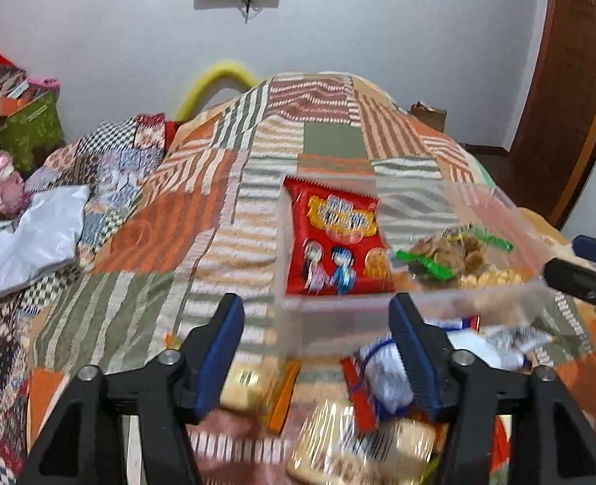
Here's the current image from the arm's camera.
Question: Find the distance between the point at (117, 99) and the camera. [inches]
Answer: Roughly 48.8 in.

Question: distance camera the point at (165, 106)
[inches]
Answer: The point at (165, 106) sits about 53.2 in away.

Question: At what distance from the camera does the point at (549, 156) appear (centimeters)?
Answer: 146.5 cm from the camera.

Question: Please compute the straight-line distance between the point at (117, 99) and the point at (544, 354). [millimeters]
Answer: Close to 1807 mm.

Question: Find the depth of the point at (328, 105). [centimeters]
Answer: It's 56.3 cm away.

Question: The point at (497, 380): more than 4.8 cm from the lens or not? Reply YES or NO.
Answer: YES

